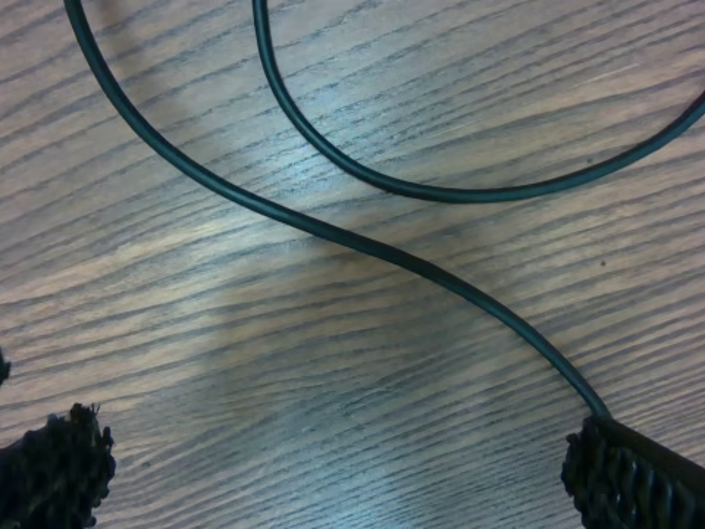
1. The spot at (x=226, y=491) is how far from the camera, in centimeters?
17.6
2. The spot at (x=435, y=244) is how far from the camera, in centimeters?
16.6
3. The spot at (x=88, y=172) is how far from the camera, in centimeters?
16.4
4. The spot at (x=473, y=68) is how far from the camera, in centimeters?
16.0
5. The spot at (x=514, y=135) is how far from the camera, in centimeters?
16.2
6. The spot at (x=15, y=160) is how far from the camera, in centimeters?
16.4
